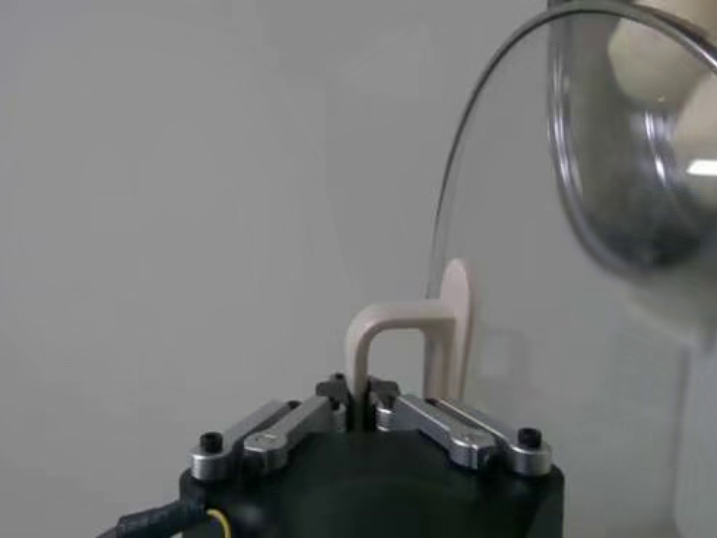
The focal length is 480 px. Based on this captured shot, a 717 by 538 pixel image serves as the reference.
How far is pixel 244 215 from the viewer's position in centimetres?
60.6

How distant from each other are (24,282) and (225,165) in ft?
1.144

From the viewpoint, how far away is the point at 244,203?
0.603 meters

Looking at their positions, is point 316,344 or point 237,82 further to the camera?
point 316,344

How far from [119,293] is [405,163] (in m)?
0.425

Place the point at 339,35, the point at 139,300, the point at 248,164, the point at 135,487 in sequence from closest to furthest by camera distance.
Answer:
the point at 339,35
the point at 248,164
the point at 139,300
the point at 135,487

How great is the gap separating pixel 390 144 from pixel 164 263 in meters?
0.336

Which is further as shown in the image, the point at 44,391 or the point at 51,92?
the point at 44,391

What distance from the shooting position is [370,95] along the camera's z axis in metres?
0.559

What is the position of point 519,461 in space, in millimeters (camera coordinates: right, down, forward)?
(51, 61, 155)

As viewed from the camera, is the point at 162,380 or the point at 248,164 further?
the point at 162,380

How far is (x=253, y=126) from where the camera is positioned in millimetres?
582

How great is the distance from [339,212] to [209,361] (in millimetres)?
274

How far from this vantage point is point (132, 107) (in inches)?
23.37

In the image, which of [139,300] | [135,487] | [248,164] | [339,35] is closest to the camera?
[339,35]

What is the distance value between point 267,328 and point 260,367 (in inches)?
2.28

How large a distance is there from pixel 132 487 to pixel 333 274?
45.9cm

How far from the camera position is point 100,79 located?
0.591 metres

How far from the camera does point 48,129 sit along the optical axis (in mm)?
610

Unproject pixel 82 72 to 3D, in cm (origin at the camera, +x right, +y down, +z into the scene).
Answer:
(-35.3, -25.1, 59.1)

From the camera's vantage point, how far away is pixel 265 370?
0.644m

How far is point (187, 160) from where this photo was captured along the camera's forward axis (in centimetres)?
60.0

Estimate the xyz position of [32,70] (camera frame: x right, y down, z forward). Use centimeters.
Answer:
(-42.4, -25.7, 59.6)
